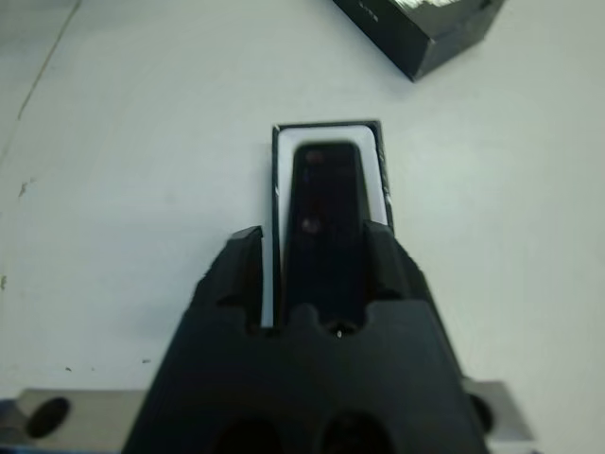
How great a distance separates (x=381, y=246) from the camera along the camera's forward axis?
3.52 inches

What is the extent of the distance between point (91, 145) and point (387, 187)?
0.15 m

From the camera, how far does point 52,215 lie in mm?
139

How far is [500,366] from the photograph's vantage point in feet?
0.39

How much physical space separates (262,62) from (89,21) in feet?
0.38

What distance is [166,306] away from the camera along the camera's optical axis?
0.13 meters

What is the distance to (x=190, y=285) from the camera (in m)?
0.13

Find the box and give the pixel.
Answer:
[282,161]

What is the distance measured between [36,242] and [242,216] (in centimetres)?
10.3

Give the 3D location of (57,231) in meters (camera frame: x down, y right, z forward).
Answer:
(-0.006, -0.126, 0.137)

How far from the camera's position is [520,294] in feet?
0.41

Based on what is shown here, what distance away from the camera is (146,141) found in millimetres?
147

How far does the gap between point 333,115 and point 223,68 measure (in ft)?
0.23

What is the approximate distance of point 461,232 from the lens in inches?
5.20

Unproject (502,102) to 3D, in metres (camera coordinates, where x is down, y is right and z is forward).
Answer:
(-0.074, 0.100, 0.146)

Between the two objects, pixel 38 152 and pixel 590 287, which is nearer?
pixel 590 287

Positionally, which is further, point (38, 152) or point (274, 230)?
point (38, 152)

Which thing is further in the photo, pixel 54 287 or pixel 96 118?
pixel 96 118
